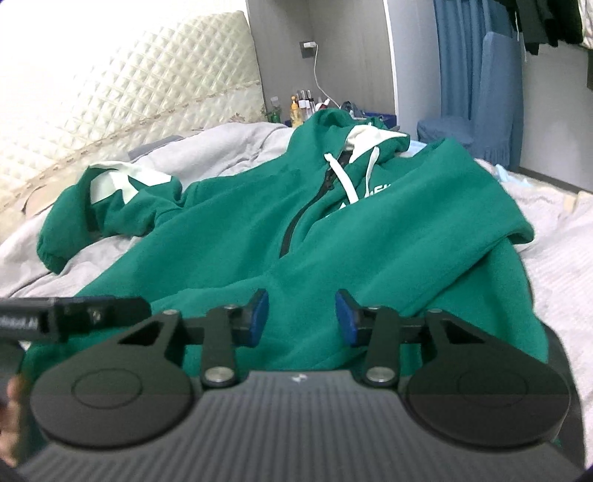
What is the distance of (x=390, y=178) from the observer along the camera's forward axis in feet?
1.355

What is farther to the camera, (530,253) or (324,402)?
(530,253)

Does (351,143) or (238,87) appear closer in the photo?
(351,143)

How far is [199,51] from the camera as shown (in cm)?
84.0

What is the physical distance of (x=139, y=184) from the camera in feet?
1.613

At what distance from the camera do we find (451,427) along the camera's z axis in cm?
3.6

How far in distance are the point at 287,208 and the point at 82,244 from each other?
41.8cm

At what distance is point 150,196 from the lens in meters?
0.427

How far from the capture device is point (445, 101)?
163.3 cm

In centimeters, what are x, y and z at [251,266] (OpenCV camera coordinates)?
(-5.9, 4.7, 33.6)

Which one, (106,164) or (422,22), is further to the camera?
(422,22)

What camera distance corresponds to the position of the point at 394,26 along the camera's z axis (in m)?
0.990

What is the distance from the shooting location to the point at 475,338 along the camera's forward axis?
67 mm

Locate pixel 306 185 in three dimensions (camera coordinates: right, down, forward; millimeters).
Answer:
(12, -73, 469)

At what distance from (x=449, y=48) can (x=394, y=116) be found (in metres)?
0.947

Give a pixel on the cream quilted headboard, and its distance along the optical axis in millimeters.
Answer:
(111, 93), 681 millimeters

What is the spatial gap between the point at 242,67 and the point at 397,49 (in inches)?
28.98

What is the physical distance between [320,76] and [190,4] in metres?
0.790
